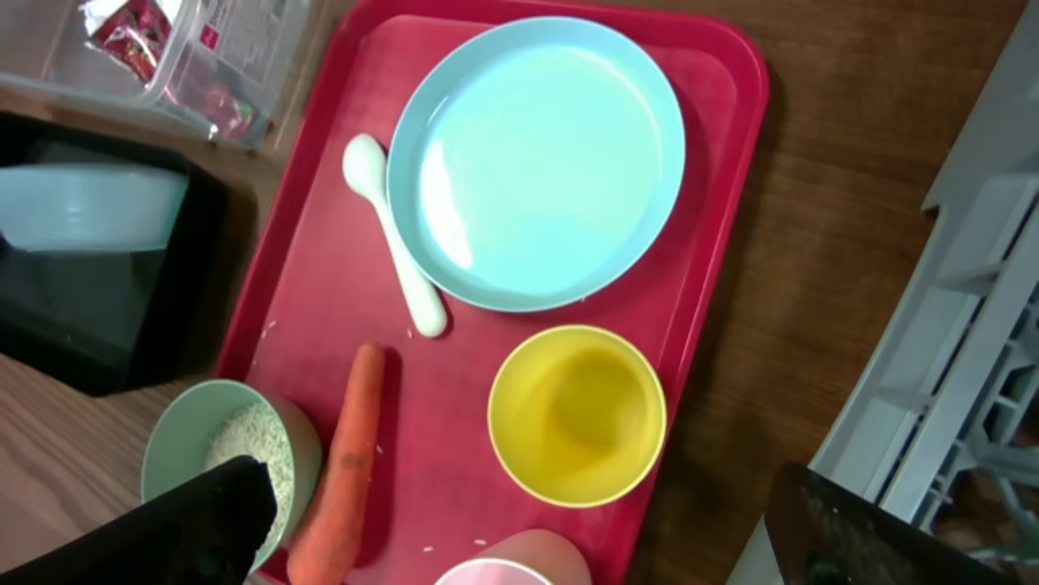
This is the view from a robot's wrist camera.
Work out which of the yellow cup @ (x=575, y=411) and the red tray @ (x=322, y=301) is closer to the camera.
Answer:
Going with the yellow cup.
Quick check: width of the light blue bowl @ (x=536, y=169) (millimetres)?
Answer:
It's about 184 millimetres across.
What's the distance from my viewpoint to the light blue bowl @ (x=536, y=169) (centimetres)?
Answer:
Close to 33.1 centimetres.
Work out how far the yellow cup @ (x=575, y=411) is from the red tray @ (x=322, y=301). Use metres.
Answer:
About 0.193 metres.
